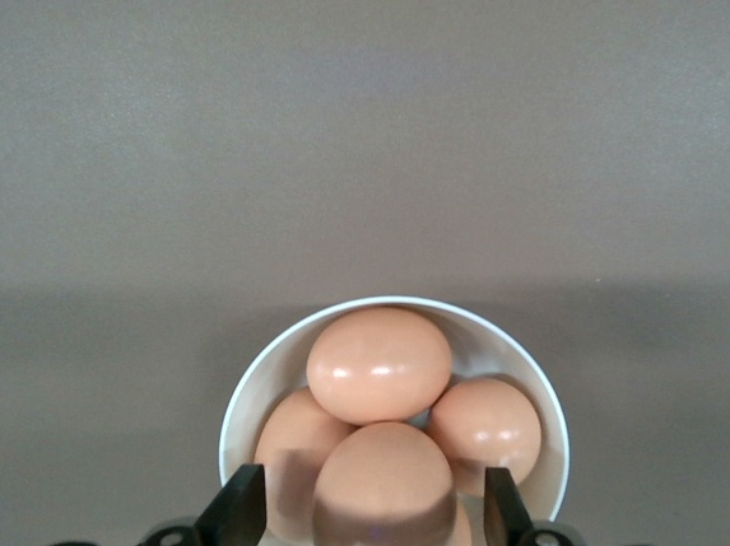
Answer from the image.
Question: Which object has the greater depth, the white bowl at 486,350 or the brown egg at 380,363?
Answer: the white bowl

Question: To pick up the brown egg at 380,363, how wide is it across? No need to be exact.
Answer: 5 centimetres

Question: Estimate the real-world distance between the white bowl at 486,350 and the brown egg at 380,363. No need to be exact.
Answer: 5 centimetres

